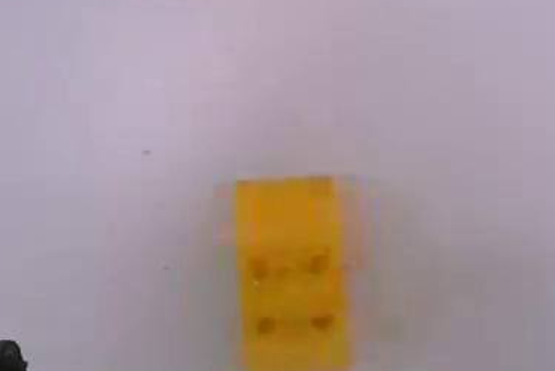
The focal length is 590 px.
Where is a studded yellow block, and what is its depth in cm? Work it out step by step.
Position in the image: (289, 239)
Opposite edges: (238, 279), (342, 274)
Size in the image = √((342 - 238)² + (279 - 274)²) = 104 px
Physical size ≈ 3.0 cm
Distance = focal length · physical size / size in the image = 590 · 3.0 / 104 = 17.0 cm
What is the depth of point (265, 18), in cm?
18.5
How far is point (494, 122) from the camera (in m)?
0.192
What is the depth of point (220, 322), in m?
0.191
